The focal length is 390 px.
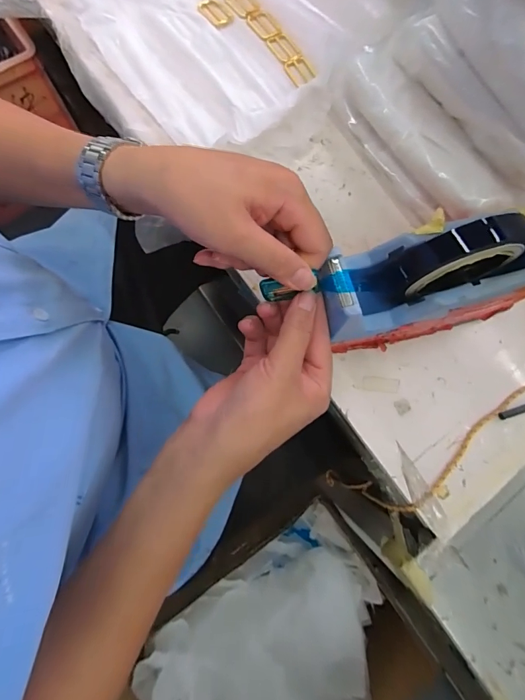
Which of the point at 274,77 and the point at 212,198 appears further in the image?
the point at 274,77

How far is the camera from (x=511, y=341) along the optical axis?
372mm

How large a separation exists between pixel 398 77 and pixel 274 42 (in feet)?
0.61

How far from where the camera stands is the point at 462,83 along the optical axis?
1.008 feet

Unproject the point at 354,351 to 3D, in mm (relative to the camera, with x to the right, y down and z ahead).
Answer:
(86, -5, 367)

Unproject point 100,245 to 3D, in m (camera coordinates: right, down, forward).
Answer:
(-0.206, -0.140, 0.483)

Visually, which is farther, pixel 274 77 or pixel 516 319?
pixel 274 77

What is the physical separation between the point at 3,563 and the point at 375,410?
0.28 metres

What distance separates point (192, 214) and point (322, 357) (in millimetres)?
145

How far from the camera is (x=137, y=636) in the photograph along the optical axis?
276 millimetres

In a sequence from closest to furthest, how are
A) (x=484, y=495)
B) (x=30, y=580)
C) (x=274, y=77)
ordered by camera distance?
1. (x=30, y=580)
2. (x=484, y=495)
3. (x=274, y=77)

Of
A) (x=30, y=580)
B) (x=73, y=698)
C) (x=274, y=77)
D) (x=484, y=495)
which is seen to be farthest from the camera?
(x=274, y=77)

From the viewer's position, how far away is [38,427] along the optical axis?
244 millimetres

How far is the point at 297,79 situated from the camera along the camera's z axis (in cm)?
41.8

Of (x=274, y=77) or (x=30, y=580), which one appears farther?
(x=274, y=77)

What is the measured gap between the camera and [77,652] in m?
0.28

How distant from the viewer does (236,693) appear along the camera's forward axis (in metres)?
0.71

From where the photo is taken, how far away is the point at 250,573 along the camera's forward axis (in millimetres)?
720

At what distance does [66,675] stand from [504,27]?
50.3 centimetres

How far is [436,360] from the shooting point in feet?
1.20

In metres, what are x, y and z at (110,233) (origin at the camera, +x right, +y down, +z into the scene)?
(-0.197, -0.157, 0.489)

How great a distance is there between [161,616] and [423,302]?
66.5cm

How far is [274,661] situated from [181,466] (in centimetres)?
63.3
